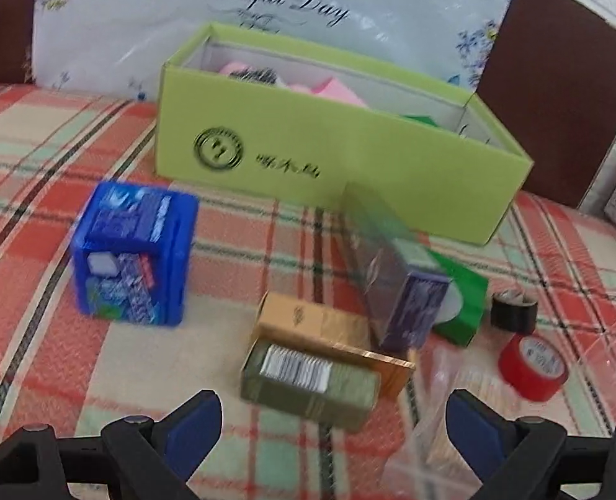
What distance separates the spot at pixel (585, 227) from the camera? approximately 0.479 m
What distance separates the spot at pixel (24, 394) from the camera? approximately 0.177 m
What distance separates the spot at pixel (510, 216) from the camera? approximately 0.440 m
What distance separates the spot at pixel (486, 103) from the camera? approximately 0.469 m
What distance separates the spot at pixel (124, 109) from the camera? approximately 0.418 m
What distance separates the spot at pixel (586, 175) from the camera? approximately 0.516 m
